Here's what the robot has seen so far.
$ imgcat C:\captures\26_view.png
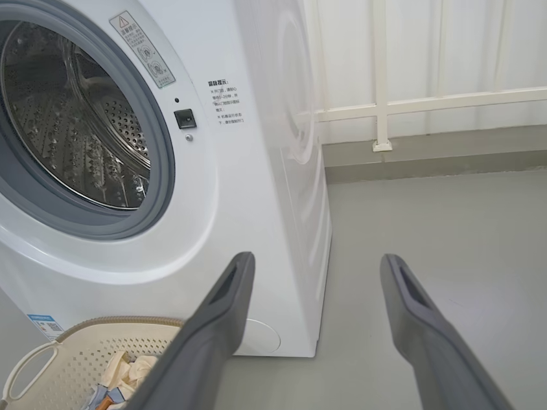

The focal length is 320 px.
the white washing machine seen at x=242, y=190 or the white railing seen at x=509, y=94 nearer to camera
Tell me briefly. The closer one is the white washing machine.
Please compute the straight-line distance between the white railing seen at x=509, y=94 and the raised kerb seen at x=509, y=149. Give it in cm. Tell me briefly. My estimate is 17.7 centimetres.
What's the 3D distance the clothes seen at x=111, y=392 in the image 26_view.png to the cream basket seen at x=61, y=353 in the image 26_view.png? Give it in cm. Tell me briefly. It comes to 11.4 centimetres.
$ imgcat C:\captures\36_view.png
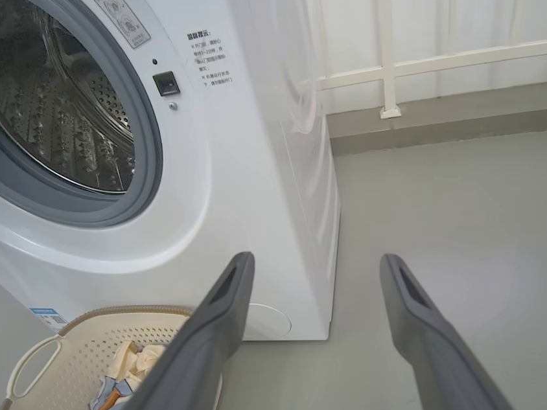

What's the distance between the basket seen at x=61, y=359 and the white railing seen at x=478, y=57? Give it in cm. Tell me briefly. Best guess: 126.5 centimetres.
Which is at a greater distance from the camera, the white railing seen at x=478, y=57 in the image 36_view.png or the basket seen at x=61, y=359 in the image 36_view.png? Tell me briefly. Probably the white railing.
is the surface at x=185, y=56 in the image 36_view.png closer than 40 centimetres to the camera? yes
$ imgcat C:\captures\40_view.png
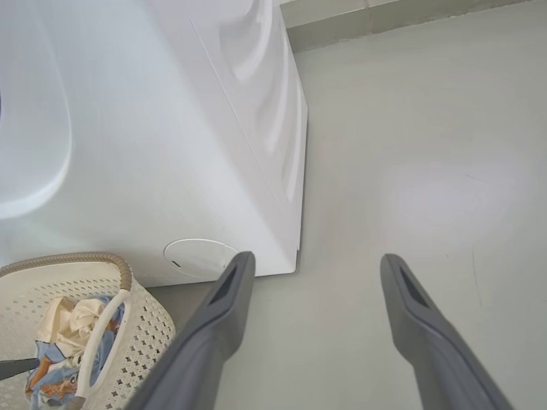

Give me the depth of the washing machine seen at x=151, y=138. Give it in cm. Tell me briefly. It's roughly 27.2 centimetres from the lens.
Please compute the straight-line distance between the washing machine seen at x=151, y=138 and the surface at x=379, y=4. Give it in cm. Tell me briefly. Estimated: 79.0 centimetres.
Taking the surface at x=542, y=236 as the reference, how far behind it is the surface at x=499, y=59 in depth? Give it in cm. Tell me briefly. My estimate is 25.5 centimetres.
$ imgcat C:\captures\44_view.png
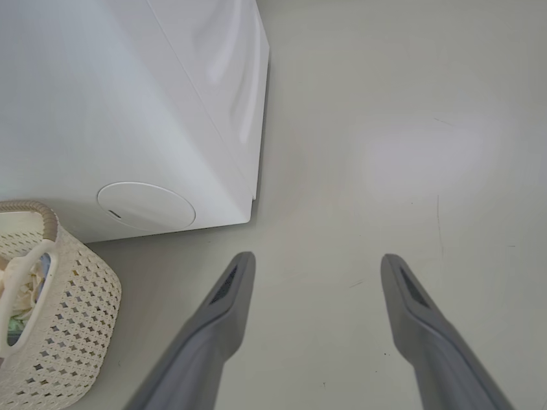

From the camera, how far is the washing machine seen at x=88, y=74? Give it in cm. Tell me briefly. Roughly 23.7 centimetres.
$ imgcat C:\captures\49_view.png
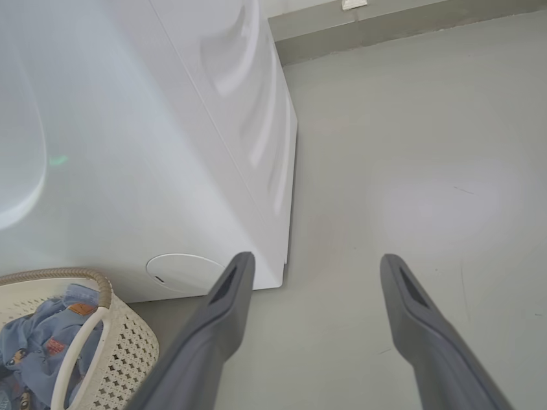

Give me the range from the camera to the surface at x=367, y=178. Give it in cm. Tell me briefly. Roughly 53.6 centimetres.
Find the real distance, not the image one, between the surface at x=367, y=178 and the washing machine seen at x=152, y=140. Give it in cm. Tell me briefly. I'd say 37.9 centimetres.
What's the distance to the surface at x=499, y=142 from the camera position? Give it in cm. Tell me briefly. I'd say 49.0 centimetres.
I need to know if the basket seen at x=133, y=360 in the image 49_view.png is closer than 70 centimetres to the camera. yes
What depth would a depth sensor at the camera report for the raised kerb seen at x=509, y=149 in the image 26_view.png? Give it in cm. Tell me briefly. Roughly 96.5 centimetres from the viewpoint.
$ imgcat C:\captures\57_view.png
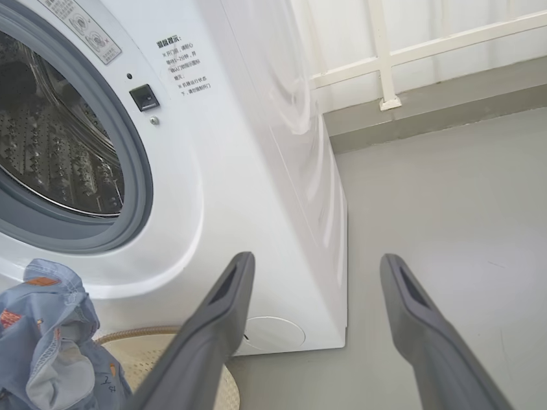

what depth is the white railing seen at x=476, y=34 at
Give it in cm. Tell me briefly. I'd say 88.3 centimetres.
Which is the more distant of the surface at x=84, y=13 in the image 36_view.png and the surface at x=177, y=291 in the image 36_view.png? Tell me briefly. The surface at x=177, y=291 in the image 36_view.png is deeper.
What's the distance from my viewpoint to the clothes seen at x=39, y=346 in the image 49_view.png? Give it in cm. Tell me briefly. Estimated at 36.2 centimetres.
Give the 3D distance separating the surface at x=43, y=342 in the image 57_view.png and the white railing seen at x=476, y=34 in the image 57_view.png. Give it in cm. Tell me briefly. About 117.1 centimetres, straight-line.
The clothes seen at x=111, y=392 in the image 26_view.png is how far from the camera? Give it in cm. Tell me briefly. The depth is 53.8 centimetres.
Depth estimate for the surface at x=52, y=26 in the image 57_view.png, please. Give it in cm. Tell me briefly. I'd estimate 29.2 centimetres.
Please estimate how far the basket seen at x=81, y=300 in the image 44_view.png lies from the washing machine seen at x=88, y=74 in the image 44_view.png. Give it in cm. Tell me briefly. My estimate is 23.5 centimetres.
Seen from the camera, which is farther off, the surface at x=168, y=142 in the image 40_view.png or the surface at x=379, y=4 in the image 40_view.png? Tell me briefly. The surface at x=379, y=4 in the image 40_view.png sits farther back.
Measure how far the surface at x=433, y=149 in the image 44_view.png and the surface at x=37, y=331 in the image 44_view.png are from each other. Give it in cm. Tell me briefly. Around 47.5 centimetres.
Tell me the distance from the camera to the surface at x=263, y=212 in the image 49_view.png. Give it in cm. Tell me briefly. Roughly 39.0 centimetres.
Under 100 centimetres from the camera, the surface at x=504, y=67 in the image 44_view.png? yes
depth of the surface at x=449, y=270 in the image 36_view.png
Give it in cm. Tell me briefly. Roughly 58.0 centimetres.
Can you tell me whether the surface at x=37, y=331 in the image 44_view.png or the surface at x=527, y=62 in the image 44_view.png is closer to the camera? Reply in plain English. The surface at x=37, y=331 in the image 44_view.png, by the look of it.
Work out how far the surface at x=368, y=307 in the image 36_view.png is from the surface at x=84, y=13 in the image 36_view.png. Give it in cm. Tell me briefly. The distance is about 56.6 centimetres.
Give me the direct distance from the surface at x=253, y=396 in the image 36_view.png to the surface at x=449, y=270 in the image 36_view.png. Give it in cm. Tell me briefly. Roughly 41.5 centimetres.
